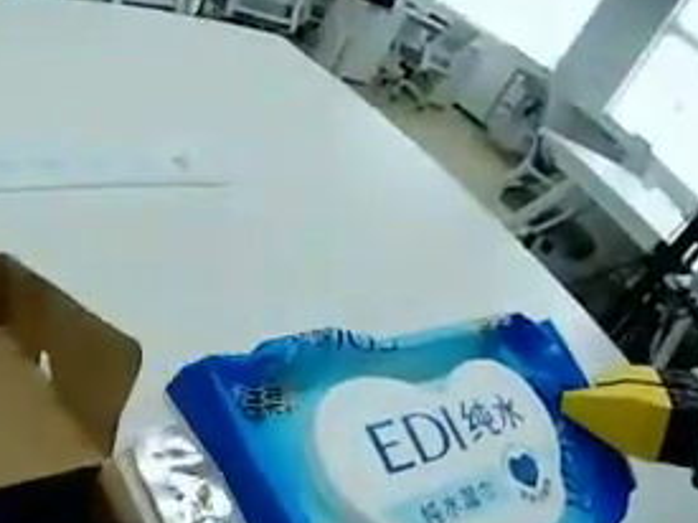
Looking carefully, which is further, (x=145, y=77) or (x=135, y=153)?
(x=145, y=77)

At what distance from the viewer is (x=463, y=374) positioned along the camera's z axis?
0.190 metres

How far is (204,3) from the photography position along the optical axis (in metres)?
2.895

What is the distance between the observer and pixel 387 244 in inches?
21.42

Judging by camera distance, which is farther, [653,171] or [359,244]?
[653,171]

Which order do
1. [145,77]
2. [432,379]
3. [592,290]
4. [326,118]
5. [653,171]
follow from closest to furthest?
[432,379] → [145,77] → [326,118] → [592,290] → [653,171]

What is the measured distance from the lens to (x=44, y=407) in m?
0.170

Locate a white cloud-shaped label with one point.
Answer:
(420, 478)

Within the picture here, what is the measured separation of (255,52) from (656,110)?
4363 mm

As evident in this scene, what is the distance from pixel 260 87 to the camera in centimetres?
75.4

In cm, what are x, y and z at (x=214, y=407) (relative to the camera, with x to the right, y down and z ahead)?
(-3.5, 3.8, 13.3)

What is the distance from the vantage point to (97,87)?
0.539 m

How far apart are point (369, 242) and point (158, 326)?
0.850 feet

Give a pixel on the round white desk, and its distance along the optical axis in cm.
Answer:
(125,123), 50.2 cm

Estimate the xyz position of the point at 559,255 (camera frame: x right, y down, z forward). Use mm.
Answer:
(985, -53, 2389)

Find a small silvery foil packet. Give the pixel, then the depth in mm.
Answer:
(191, 516), 230 mm

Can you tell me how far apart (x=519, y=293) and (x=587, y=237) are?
1.971m

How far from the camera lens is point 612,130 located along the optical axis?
4.165 m

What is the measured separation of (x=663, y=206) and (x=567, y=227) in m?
0.900

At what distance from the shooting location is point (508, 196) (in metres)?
2.318
